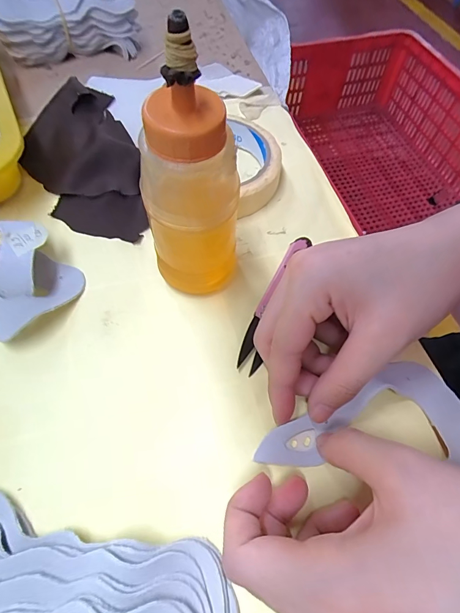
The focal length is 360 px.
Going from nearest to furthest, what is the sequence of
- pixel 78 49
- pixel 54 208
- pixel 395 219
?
pixel 54 208 < pixel 78 49 < pixel 395 219

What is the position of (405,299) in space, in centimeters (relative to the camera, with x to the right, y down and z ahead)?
(8.1, -0.3, 16.5)

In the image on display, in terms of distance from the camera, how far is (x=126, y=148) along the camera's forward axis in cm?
28.0

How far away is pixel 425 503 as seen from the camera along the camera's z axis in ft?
0.414

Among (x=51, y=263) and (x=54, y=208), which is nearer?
(x=51, y=263)

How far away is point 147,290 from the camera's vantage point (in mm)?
235

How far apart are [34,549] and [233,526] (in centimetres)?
8.8

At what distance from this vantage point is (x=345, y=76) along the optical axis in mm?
909

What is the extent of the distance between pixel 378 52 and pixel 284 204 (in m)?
0.878

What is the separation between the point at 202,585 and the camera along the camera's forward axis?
0.153 m

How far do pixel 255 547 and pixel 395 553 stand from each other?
0.160 ft

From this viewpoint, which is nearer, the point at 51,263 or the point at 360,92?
the point at 51,263

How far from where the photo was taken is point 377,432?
0.196 m

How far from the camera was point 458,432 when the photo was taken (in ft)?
0.578

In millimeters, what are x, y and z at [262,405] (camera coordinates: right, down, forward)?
(19, 56, 203)

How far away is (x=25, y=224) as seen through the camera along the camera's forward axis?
227mm

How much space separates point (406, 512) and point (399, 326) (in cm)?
7.6

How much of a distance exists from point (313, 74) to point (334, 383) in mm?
942

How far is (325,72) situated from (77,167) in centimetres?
84.9

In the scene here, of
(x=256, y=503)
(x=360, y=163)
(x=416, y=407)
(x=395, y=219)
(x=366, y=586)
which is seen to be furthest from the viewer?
(x=360, y=163)

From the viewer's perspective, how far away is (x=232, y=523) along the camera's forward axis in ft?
0.485

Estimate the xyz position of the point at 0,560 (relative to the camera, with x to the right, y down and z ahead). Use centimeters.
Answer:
(-9.7, 10.8, 15.2)

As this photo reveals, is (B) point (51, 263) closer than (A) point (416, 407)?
No
